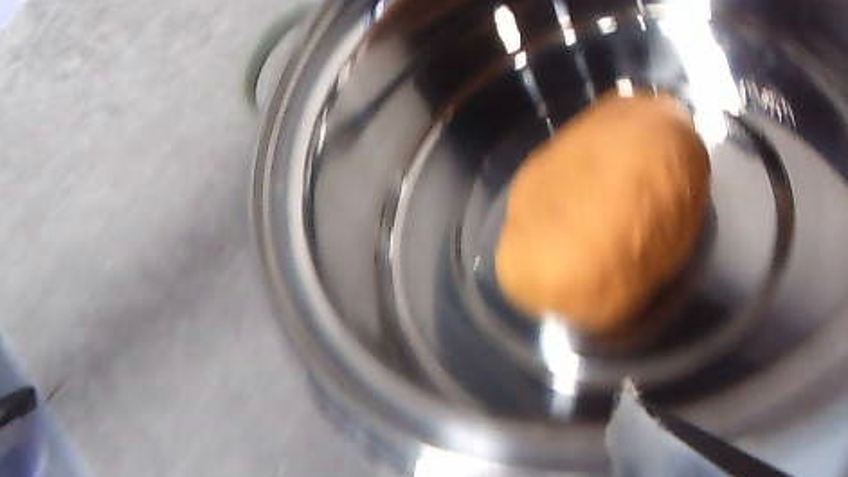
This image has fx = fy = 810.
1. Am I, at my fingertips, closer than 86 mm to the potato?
no
